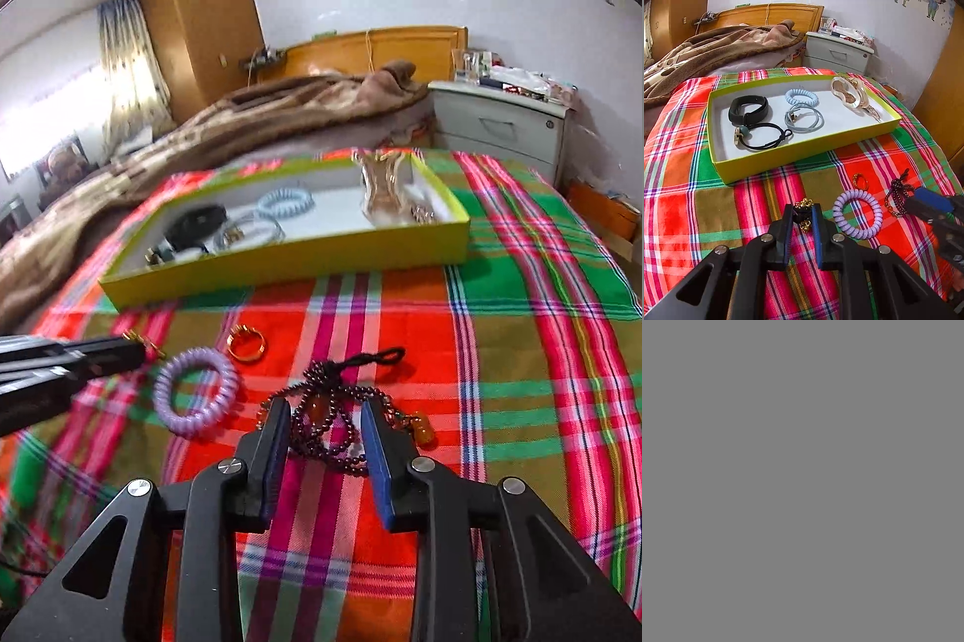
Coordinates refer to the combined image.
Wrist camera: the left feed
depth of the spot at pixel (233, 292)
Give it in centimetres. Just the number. 20.2
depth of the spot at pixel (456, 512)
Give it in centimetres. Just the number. 5.5
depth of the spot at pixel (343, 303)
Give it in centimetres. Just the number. 17.9
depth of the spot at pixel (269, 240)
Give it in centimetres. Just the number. 23.5
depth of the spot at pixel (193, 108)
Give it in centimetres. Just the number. 162.1
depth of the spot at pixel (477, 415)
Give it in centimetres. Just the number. 12.0
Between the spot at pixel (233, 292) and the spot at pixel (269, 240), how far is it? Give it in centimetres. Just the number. 5.9
